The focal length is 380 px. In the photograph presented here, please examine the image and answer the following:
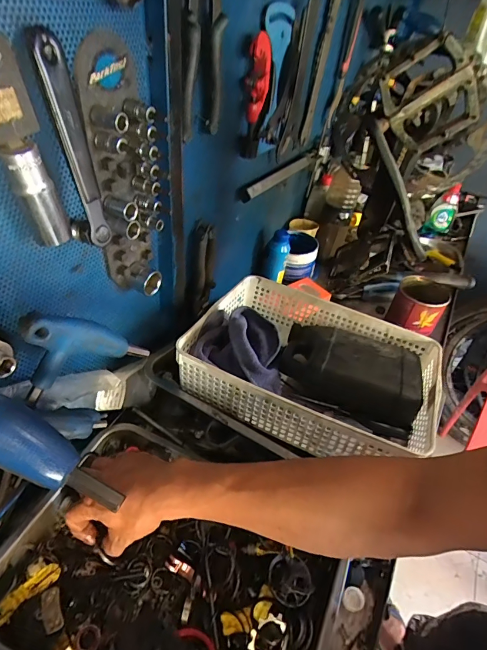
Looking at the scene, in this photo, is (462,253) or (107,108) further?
(462,253)

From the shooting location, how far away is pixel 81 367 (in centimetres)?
47.5

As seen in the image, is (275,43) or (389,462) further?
(275,43)

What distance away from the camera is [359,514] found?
32.9 centimetres

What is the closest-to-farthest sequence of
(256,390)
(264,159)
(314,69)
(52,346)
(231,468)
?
1. (52,346)
2. (231,468)
3. (256,390)
4. (264,159)
5. (314,69)

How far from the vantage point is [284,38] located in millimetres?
592

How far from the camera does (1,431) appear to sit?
8.38 inches

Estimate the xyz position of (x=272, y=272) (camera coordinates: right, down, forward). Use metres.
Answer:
(0.063, -0.113, 0.833)

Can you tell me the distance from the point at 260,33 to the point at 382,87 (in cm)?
18.3

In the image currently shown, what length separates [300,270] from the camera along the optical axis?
2.870 feet

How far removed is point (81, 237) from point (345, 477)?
0.328m

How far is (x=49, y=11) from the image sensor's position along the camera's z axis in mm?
280

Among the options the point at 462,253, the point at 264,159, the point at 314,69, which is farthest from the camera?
the point at 462,253

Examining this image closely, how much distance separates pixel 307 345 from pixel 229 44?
425 mm

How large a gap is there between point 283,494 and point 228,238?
0.463 meters

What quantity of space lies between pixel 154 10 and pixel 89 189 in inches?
7.09

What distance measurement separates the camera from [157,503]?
0.380 meters

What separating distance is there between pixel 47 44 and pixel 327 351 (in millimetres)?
443

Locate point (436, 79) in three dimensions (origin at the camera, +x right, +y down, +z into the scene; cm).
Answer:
(22.2, -28.2, 44.4)

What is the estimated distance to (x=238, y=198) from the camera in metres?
0.651

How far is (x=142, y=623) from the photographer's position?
1.355ft

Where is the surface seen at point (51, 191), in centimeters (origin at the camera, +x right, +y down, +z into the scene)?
(-15.5, -10.8, 31.1)

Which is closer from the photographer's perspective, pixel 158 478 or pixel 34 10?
pixel 34 10
